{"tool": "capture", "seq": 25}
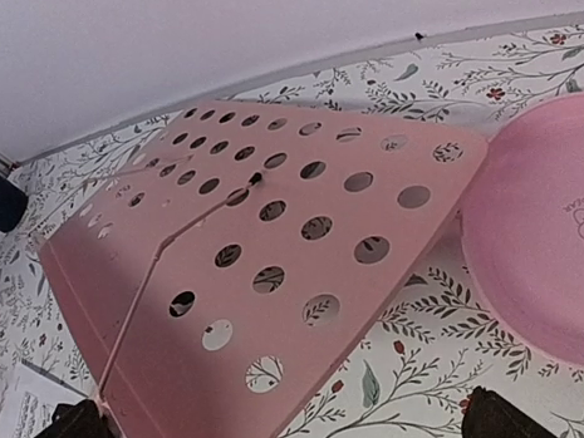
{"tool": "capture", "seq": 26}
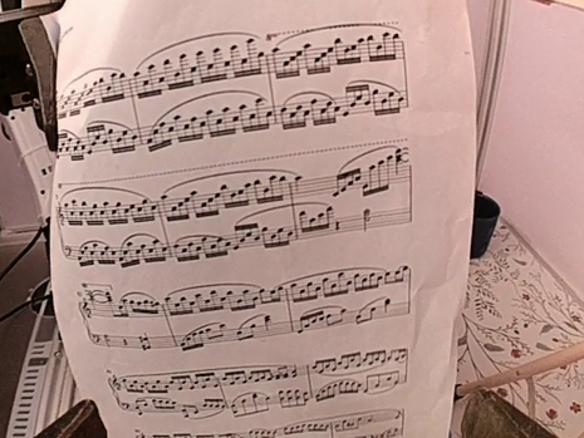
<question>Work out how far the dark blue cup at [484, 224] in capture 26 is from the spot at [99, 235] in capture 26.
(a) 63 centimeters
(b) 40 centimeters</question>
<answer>a</answer>
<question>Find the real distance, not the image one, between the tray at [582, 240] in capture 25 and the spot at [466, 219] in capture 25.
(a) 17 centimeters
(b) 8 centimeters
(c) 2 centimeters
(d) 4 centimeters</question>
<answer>b</answer>
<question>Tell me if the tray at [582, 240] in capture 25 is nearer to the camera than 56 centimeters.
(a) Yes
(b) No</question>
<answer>a</answer>
